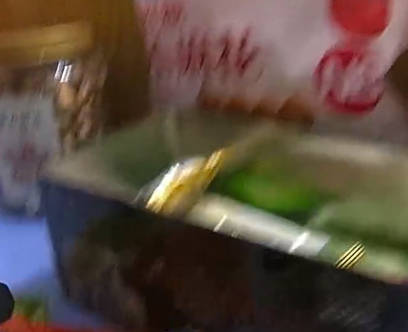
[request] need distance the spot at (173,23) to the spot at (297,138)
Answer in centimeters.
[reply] Roughly 12.0 centimeters.
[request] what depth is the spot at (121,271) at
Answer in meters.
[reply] It's 0.222 meters away.
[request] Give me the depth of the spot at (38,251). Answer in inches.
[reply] I'd say 12.9 inches.
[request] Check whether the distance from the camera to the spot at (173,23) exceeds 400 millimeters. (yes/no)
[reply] No
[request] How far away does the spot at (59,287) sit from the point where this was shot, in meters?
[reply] Approximately 0.281 meters.
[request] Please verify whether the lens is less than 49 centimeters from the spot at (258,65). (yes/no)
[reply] Yes
